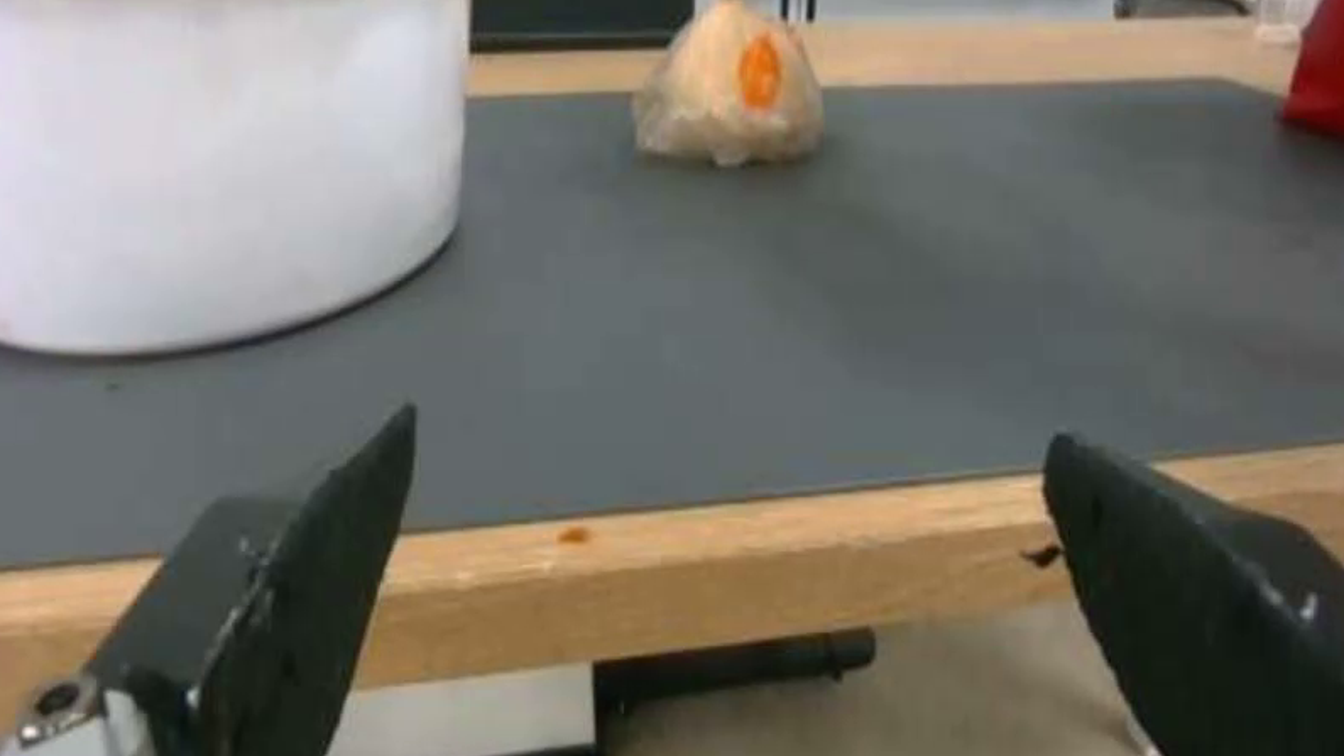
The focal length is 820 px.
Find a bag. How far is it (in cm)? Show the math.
Pixel: (734, 95)
Endpoints: (639, 93), (813, 71)
Apparent size = √((813 − 639)² + (93 − 71)²) = 175 px
True size ≈ 9.5 cm
Depth = focal length × true size / apparent size = 820 × 9.5 / 175 = 44.5 cm
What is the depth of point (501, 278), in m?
0.338
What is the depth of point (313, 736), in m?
0.097
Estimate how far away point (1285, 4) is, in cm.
77.2
